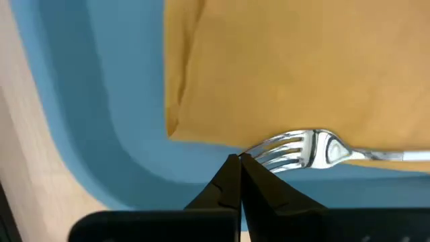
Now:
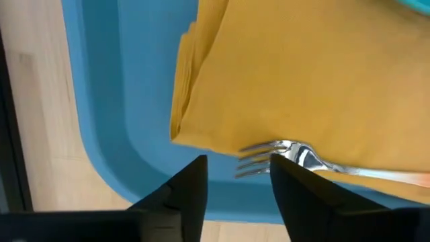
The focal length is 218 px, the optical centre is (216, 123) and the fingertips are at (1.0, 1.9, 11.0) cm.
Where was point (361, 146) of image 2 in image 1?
[410, 124]
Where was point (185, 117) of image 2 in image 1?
[183, 109]
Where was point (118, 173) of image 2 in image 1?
[107, 184]
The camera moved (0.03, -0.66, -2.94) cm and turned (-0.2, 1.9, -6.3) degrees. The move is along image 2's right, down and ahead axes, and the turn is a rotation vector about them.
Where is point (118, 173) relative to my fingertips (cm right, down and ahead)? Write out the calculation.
Match in image 1: (107, 184)
Lens distortion: small
With the camera's turn undone = (107, 184) rotated by (0.2, -1.9, 6.3) degrees = (92, 171)
Shift in x = 92 - 118 = -26 px
Pixels from centre = 92 - 216 = -124 px
Depth = (focal length * move right - pixels from centre * move ahead) / shift = (218 * 0.03 - (-124) * (-2.94)) / (-26) = (6.54 - 364.56) / (-26) = -358.02 / (-26) = 13.8 cm
Right of the camera = (x - centre x) * depth / focal length = (118 - 216) * 13.8 / 218 = -6.2 cm
Down from the camera = (y - centre y) * depth / focal length = (173 - 123) * 13.8 / 218 = 3.2 cm
From the fingertips = (right, down, depth) - fingertips = (-6.2, 3.2, 13.8) - (1.0, 1.9, 11.0) = (-7.2, 1.3, 2.8) cm
Between the fingers? no
